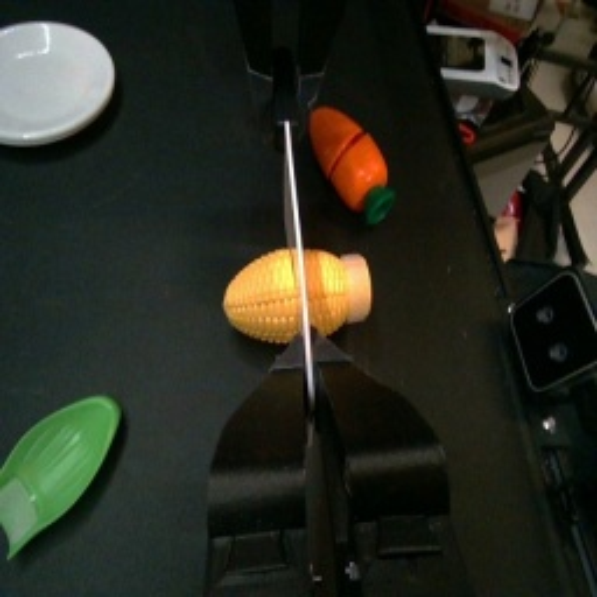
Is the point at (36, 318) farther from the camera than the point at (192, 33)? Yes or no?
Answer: No.
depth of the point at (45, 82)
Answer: Roughly 26.5cm.
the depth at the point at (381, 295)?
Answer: Roughly 24.9cm.
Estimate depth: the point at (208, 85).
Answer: Roughly 30.1cm.
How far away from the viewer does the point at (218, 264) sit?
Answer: Roughly 23.9cm.
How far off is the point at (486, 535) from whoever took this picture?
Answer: Roughly 20.1cm.
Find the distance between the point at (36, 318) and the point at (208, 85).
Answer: Roughly 18.6cm.
